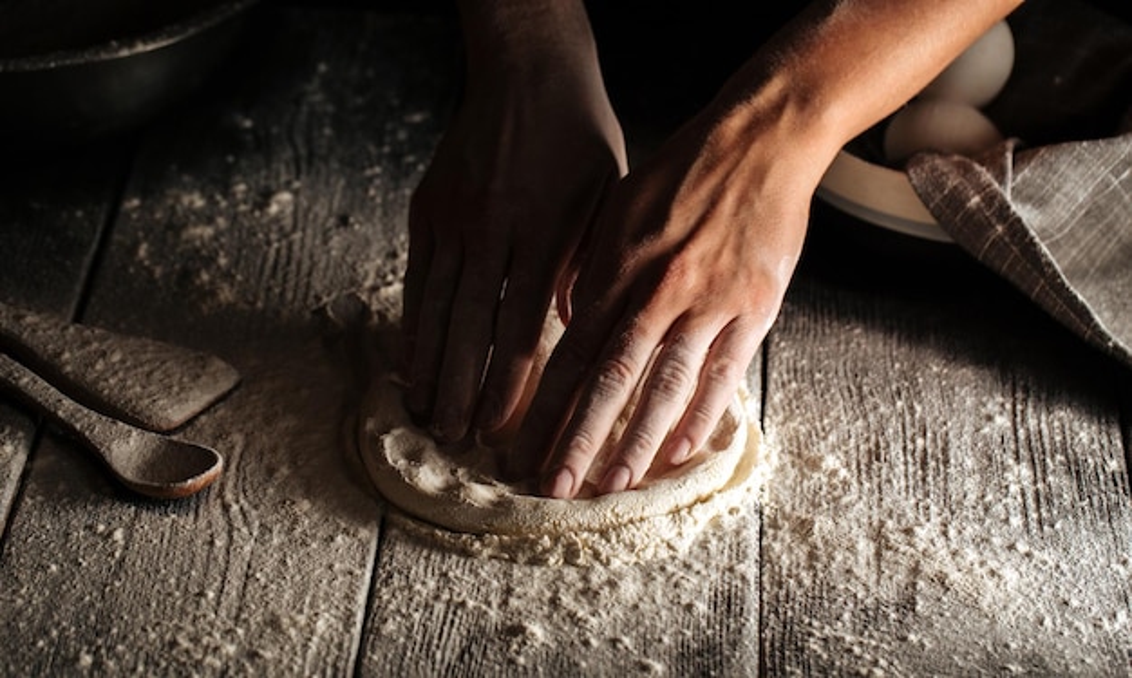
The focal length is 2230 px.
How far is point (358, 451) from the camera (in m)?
1.07
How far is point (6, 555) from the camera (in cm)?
102.2
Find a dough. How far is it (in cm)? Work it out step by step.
Location: (543, 521)
Edges: (373, 481), (749, 503)
Apparent span = √((749 − 373)² + (503 − 481)²) = 377 px
True span ≈ 17.5 cm
Distance = focal length × true span / apparent span = 2230 × 17.5 / 377 = 103.5 cm
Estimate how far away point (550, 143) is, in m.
1.09
